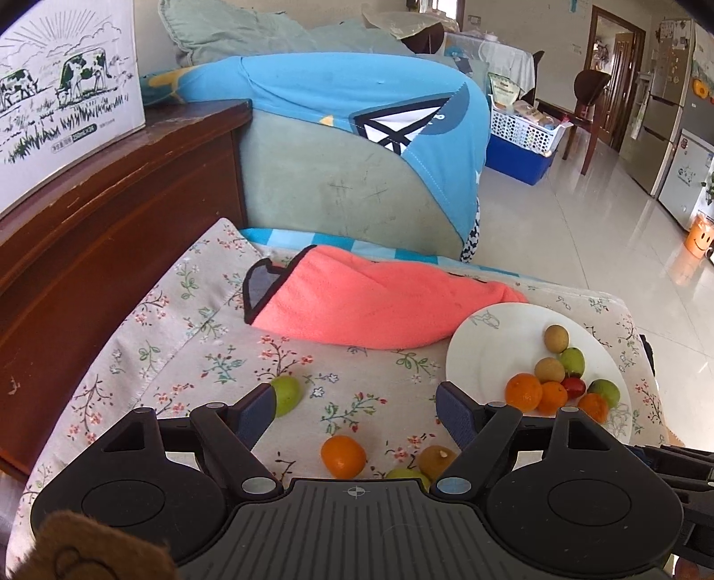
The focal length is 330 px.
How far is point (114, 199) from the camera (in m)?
0.226
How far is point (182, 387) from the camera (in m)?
0.264
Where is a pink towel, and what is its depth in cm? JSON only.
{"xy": [330, 296], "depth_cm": 31.9}
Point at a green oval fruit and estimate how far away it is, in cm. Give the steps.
Location: (288, 393)
Endpoints: (284, 375), (289, 412)
Apparent size = sqrt((289 - 284)^2 + (412 - 375)^2) = 37 px
Real size ≈ 2.9 cm
Depth = focal length * real size / apparent size = 330 * 2.9 / 37 = 25.9 cm
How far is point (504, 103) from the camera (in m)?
1.340
